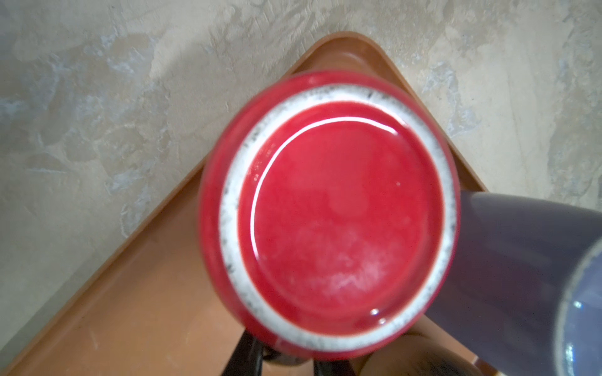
In the end effector's frame, what displacement reaches the red glazed ceramic mug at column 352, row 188? Use a full sentence.
Answer:
Your fingertips get to the red glazed ceramic mug if you move the hand 19 millimeters to the right, 59 millimeters up and 9 millimeters back.
In the end effector's frame, what displacement reaches the orange tray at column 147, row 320? Use a full sentence.
Answer:
Your fingertips get to the orange tray if you move the hand 86 millimeters to the left, 43 millimeters down and 21 millimeters forward.
